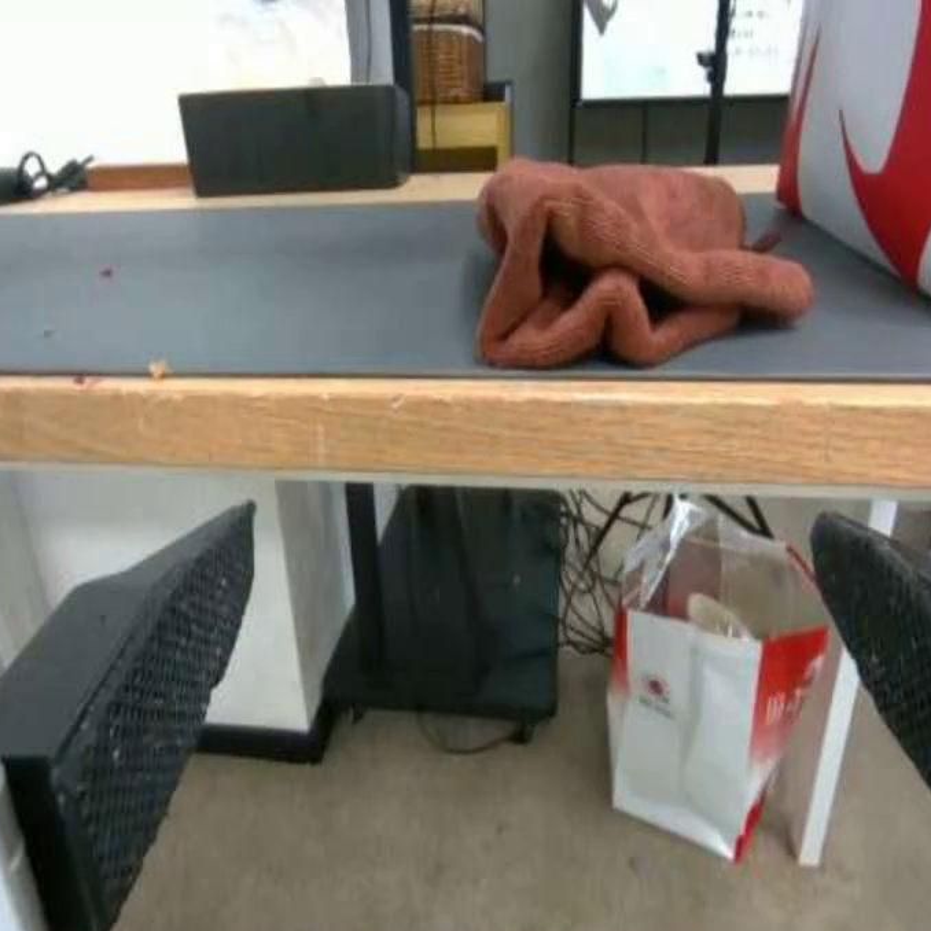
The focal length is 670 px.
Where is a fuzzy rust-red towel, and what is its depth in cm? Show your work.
Position in the image: (625, 258)
Opposite edges: (644, 166), (646, 364)
Size in pixels = √((646 - 644)² + (364 - 166)²) = 198 px
Real size ≈ 7.0 cm
Distance = focal length · real size / size in pixels = 670 · 7.0 / 198 = 23.7 cm
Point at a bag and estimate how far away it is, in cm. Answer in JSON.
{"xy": [721, 626], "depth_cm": 102.9}
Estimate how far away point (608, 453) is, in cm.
22.0
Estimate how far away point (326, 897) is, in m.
1.043
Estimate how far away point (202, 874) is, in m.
1.077
